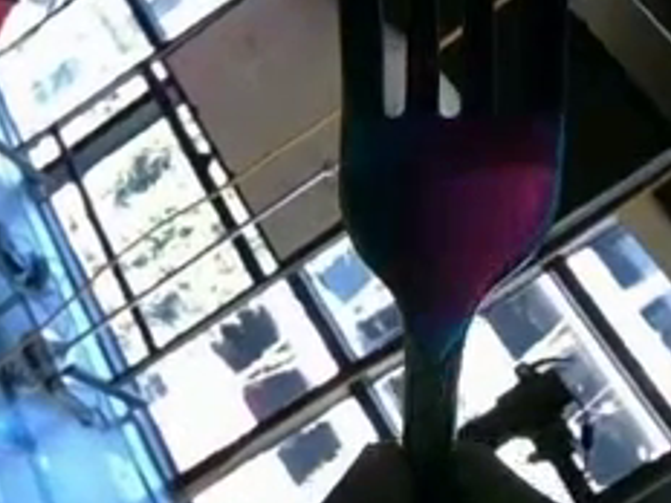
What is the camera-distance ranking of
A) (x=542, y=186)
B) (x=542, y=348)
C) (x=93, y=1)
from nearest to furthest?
(x=542, y=186) → (x=542, y=348) → (x=93, y=1)

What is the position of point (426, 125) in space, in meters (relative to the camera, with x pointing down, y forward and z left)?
(-0.012, 0.095, -0.009)

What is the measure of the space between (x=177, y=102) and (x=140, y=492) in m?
1.450

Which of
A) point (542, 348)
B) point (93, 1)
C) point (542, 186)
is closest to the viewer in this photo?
point (542, 186)

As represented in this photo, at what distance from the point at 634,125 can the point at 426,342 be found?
3034 mm

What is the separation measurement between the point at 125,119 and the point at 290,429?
1.352 m

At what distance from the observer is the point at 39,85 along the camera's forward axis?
3743 millimetres

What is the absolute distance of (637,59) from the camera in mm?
2980

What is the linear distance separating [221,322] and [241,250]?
10.50 inches

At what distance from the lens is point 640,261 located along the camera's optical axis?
2947 millimetres

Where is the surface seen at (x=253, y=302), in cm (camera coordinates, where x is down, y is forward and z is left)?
(18.3, 330.4, 29.4)

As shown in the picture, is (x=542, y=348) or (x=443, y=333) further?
(x=542, y=348)

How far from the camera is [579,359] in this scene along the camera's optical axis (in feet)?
9.637

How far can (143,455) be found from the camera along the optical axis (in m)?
3.378

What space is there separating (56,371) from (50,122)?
40.44 inches

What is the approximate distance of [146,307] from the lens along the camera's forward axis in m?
3.393

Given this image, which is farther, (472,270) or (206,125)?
(206,125)

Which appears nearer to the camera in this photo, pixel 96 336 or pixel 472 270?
pixel 472 270

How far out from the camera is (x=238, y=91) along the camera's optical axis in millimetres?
3426

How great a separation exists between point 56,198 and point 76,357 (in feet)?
2.129

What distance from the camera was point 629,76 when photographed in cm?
300.4

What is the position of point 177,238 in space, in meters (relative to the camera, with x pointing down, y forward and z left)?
(-0.043, 3.422, 0.579)

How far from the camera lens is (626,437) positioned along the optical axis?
284.8 centimetres
